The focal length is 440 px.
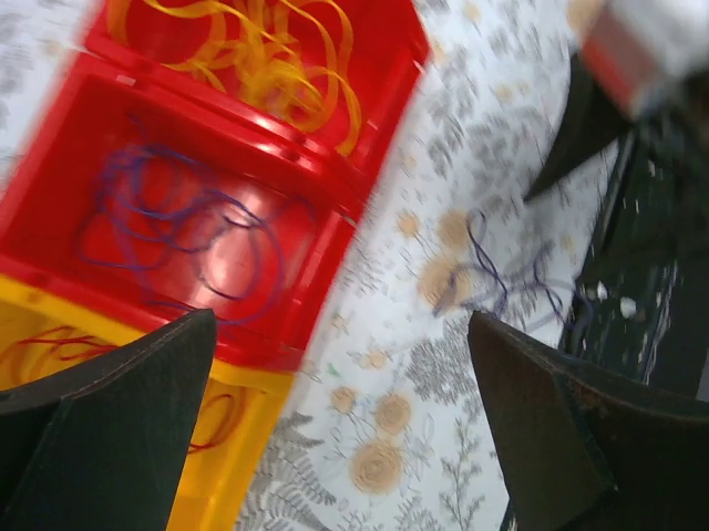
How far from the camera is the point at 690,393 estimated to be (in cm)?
37.2

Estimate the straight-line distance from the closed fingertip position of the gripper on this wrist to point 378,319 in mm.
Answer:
178

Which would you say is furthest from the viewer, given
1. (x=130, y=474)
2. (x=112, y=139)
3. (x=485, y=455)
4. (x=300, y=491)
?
(x=485, y=455)

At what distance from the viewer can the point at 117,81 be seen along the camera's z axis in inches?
8.78

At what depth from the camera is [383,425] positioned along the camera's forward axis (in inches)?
12.72

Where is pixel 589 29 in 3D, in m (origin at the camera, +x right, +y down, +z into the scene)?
(0.094, -0.092, 0.165)

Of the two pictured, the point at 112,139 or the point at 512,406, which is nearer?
the point at 512,406

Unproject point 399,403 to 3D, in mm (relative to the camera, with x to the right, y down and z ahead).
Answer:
(40, 100, 326)

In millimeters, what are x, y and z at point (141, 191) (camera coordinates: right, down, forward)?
(-138, -53, 292)

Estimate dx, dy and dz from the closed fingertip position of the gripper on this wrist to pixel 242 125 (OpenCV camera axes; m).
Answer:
(-0.055, -0.096, 0.084)

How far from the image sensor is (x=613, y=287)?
36.5 centimetres

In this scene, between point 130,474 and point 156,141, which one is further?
point 156,141

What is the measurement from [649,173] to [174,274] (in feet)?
1.30

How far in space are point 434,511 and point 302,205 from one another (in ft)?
0.82

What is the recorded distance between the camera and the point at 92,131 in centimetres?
24.3

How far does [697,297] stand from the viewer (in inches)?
14.75

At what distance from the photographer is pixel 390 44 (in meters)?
0.30

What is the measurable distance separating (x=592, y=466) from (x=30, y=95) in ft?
1.19

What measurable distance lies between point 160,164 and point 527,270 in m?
0.29

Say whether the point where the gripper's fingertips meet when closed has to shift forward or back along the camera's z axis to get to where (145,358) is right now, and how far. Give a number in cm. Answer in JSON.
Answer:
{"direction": "back", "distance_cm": 5.1}

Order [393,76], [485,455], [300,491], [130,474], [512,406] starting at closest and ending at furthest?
[130,474] → [512,406] → [393,76] → [300,491] → [485,455]

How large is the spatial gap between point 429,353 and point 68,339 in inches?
9.47

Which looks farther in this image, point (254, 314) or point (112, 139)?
point (254, 314)

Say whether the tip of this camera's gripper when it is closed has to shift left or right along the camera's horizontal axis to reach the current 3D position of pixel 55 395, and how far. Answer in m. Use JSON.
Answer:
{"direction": "left", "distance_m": 0.049}

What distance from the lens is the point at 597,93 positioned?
0.22 m

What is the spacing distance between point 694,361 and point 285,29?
1.412 feet

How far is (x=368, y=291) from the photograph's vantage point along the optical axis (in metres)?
0.32
